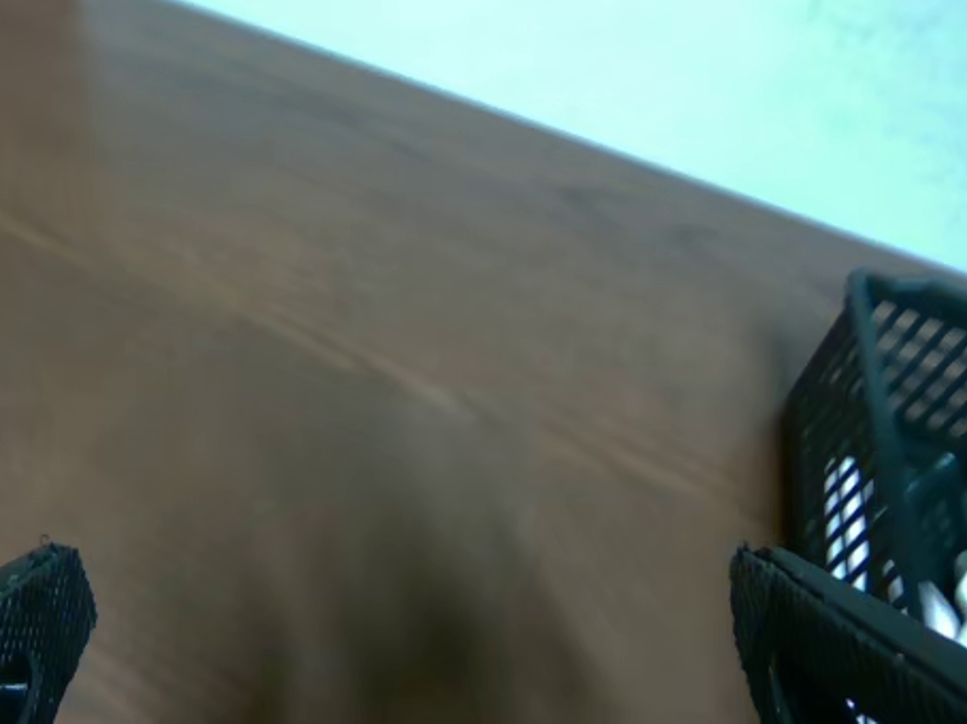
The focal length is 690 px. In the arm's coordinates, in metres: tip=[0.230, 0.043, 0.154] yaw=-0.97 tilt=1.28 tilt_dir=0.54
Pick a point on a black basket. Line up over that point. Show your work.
Black basket: at (931, 418)
Where the gripper would land: below the image
Gap right in the image ≈ 0.327 m
Gap up in the image ≈ 0.201 m
Image right, in the arm's axes = (cos(yaw), sin(yaw)) = (cos(-0.97), sin(-0.97)) = (0.565, -0.825)
Image up, in the arm's axes = (-sin(yaw), cos(yaw)) = (0.825, 0.565)
Move = gap right × image right + gap up × image up = 0.327 × (0.565, -0.825) + 0.201 × (0.825, 0.565) = (0.351, -0.156) m
New position = tip + move = (0.230, 0.043) + (0.351, -0.156) = (0.581, -0.113) m
Length of the move = √(0.351² + (-0.156)²) = 0.384 m
Lined up already (within 0.02 m)? 0.384 ≥ 0.02, so no
